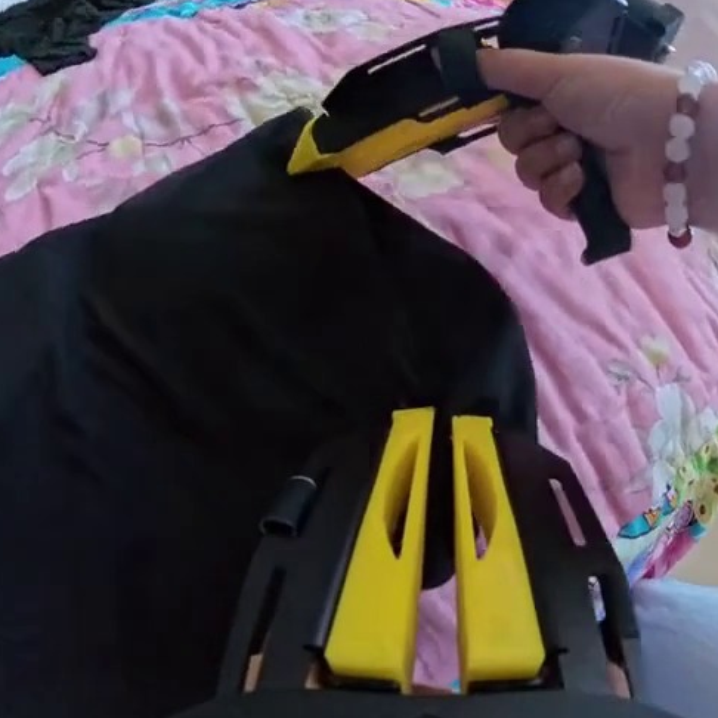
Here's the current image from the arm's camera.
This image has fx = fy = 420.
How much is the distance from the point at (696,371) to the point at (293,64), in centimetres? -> Around 69.3cm, point to point.
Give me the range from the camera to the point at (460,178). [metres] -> The camera is 0.447m from the point at (460,178).
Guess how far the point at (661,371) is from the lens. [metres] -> I'd say 0.352m.
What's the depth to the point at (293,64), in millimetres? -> Roughly 554mm.
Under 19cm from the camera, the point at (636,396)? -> no
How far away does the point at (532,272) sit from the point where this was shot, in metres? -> Roughly 0.387m.
